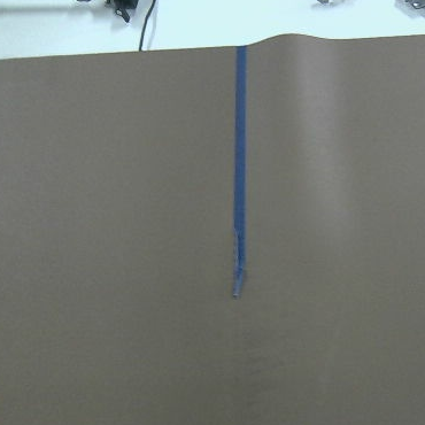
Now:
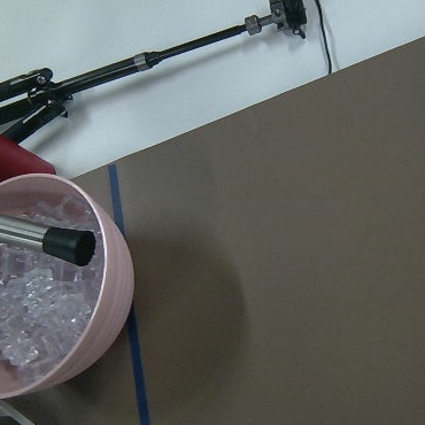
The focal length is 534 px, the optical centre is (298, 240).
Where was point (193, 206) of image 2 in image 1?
out of view
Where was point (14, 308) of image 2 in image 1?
out of view
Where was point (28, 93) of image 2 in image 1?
out of view
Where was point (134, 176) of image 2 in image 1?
out of view
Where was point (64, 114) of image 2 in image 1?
out of view
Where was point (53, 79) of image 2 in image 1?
out of view
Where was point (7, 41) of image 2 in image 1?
out of view
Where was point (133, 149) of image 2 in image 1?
out of view
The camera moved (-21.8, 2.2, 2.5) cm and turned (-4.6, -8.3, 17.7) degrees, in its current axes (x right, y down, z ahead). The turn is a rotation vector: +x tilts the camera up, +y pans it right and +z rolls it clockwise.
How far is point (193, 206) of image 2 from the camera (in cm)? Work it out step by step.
Same point in image 1: out of view, so can't triangulate
Depth by eye: about 51.7 cm
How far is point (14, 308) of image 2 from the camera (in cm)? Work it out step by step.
Same point in image 1: out of view, so can't triangulate
Depth by eye: about 46.7 cm
